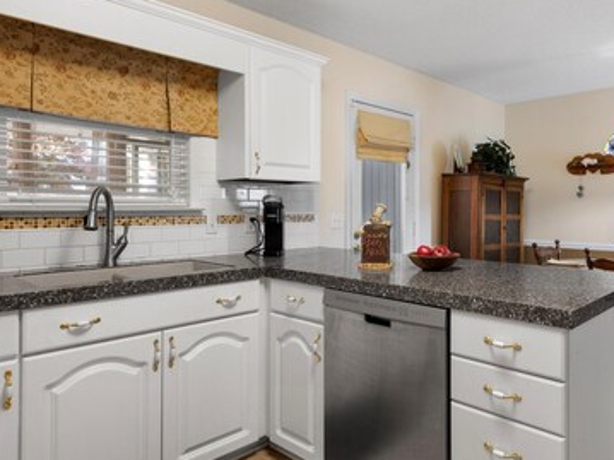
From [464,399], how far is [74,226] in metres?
1.91

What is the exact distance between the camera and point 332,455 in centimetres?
204

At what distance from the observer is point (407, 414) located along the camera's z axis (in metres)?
1.70

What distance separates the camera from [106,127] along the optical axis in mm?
2531

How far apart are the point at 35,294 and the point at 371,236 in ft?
4.23

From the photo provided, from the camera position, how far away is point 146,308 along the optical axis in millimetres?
1984

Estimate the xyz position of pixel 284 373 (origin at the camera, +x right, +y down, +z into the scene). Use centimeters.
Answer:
(-8, 67, 228)

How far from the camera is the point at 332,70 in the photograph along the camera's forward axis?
11.4 ft

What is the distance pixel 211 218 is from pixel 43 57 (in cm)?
111

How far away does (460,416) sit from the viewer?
1530 millimetres

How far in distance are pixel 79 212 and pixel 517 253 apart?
4.13 metres

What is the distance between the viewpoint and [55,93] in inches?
90.3

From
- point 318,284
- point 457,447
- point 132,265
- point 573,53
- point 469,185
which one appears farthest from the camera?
point 469,185

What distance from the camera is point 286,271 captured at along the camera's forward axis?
7.26 ft

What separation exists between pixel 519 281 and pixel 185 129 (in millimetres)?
1909

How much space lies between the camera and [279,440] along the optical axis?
2322 mm

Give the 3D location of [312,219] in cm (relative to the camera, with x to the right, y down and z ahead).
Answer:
(6, -8, 337)

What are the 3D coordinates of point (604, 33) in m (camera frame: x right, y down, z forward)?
(2.15, -1.42, 3.07)

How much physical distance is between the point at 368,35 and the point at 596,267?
2.30 metres

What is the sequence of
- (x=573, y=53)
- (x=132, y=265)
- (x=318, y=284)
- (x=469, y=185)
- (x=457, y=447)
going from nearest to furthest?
(x=457, y=447) < (x=318, y=284) < (x=132, y=265) < (x=573, y=53) < (x=469, y=185)

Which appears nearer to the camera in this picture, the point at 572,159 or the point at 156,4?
the point at 156,4

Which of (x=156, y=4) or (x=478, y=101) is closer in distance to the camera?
(x=156, y=4)

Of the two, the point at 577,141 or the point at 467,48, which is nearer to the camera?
the point at 467,48
